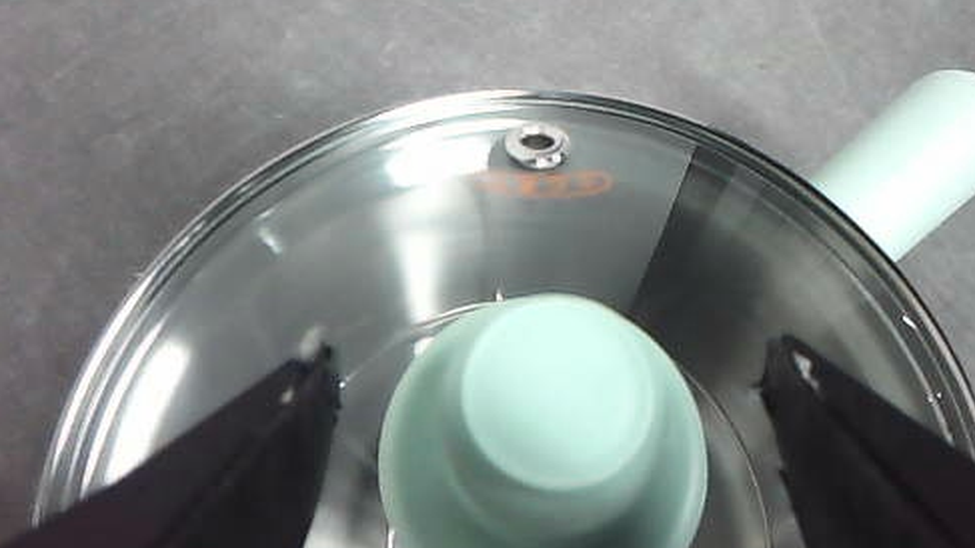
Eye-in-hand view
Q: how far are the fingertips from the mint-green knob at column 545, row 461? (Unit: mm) 13 millimetres
